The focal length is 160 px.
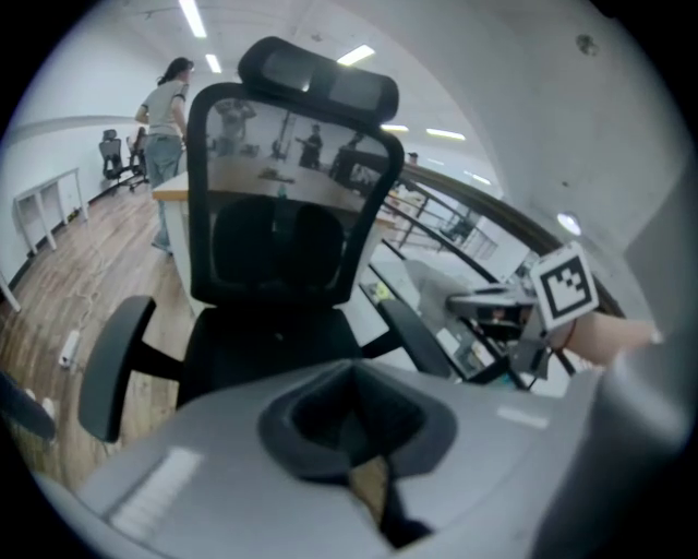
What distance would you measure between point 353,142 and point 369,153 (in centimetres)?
4.7

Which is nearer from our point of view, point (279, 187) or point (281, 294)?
point (279, 187)

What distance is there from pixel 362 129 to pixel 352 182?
0.442 feet

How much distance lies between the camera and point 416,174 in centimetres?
62.8

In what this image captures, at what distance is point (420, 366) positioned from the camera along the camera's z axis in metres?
0.289

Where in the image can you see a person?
(166, 103)

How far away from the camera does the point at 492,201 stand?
16.19 inches

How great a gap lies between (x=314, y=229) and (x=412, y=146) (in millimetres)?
5969

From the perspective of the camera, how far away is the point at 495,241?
12.239 ft

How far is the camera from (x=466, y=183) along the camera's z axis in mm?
477

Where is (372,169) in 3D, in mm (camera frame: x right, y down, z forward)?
(54, -274, 368)

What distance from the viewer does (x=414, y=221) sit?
27.50 inches

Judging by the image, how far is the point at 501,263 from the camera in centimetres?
372.3

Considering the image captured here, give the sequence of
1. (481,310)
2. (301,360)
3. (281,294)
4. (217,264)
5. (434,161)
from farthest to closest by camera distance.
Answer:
(434,161) → (281,294) → (301,360) → (217,264) → (481,310)

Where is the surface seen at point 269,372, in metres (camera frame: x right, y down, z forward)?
(-0.189, 0.221, 0.328)

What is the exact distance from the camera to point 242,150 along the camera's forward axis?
0.795ft

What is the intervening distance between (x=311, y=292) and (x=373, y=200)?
12.14 inches

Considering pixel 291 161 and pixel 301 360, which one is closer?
pixel 291 161
